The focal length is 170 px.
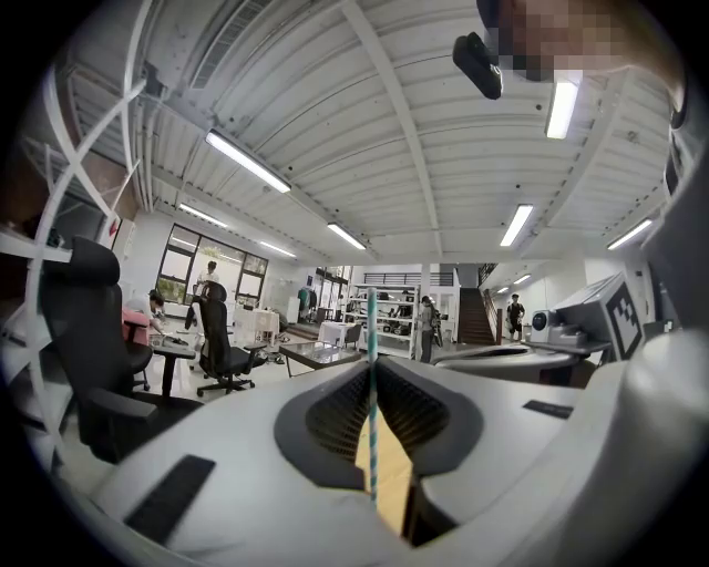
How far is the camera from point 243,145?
1.357 metres

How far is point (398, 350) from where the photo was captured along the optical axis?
368.0cm

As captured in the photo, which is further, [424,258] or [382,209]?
[424,258]

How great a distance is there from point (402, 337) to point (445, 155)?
3265 mm

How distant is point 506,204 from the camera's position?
181.9cm

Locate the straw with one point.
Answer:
[371, 322]

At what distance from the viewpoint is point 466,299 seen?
4371mm

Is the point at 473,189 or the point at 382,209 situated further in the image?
the point at 382,209

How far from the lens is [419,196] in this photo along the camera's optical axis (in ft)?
6.984

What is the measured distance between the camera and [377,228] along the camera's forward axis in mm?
3213

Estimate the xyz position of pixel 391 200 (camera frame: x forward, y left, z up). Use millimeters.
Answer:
(2324, -395, 1168)

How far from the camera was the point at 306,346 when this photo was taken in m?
1.586

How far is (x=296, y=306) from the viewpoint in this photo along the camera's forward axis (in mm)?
4891

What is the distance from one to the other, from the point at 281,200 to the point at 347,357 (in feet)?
8.574

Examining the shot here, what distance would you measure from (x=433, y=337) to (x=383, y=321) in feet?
4.018

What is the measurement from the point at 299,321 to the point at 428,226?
441.4cm

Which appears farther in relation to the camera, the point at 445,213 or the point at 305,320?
the point at 305,320

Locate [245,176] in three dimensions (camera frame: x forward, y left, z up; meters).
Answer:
(1.892, 1.727, 1.498)
